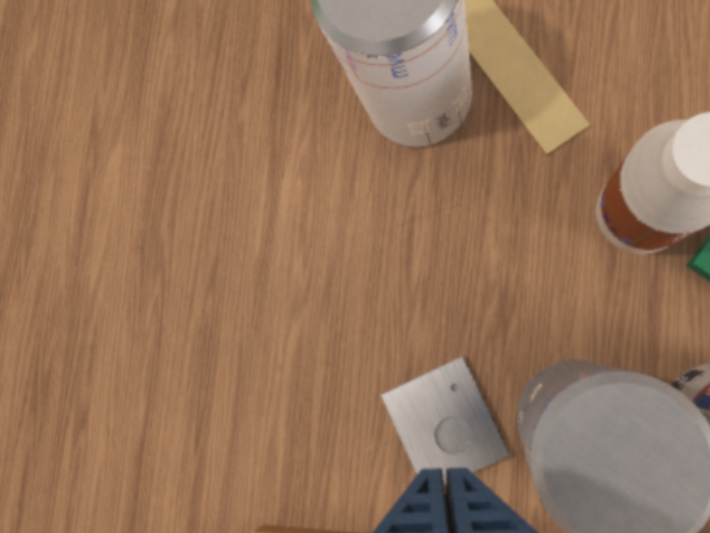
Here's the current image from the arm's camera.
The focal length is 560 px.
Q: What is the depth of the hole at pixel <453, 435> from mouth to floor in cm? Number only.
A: 0.5
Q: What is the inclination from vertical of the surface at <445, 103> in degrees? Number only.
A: 0
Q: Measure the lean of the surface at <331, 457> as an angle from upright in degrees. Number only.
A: 90
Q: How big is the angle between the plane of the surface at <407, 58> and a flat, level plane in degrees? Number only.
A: 89
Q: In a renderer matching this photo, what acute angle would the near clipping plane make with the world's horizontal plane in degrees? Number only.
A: 16
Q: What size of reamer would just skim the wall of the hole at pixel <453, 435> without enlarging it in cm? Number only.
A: 2.1
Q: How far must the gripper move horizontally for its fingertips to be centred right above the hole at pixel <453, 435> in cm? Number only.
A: 1.8
